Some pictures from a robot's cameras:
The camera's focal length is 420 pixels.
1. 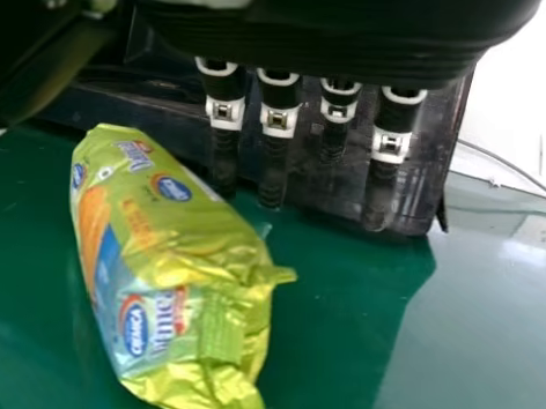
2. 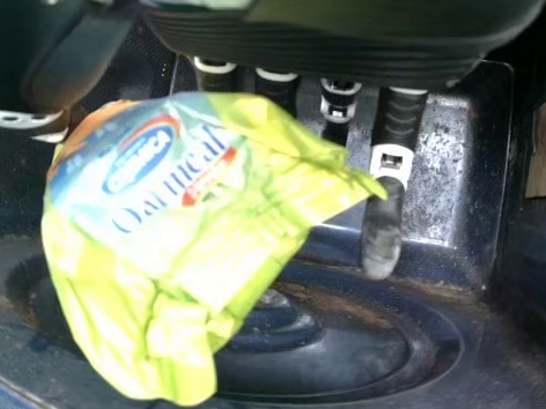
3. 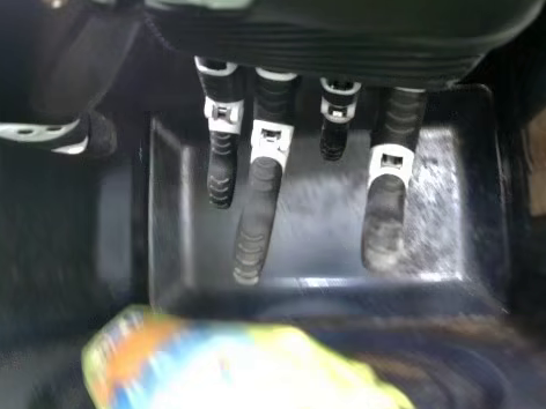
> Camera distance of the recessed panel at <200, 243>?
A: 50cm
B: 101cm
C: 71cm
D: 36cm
A
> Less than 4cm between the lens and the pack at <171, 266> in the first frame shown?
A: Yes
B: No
B
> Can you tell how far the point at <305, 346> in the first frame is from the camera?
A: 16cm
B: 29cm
A
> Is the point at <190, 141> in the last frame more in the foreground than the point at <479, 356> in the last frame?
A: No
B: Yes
A
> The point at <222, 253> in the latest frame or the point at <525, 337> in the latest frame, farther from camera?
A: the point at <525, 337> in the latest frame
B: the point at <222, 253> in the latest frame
B
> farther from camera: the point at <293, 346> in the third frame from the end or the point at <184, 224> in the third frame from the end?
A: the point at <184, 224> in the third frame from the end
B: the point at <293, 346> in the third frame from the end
B
